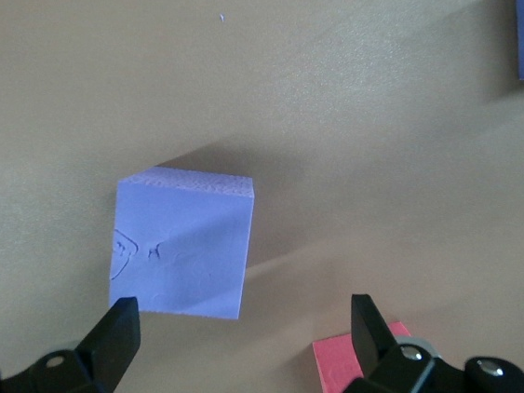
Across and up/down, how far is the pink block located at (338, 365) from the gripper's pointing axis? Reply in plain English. To center the pink block located at (338, 365) on the tool axis, the gripper moves 5.1 centimetres right and 5.7 centimetres down.
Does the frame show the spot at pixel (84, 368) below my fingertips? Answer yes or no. Yes.
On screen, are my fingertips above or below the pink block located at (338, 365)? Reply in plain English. In the frame, the fingertips are above the pink block located at (338, 365).
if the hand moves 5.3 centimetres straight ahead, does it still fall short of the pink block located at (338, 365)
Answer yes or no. no
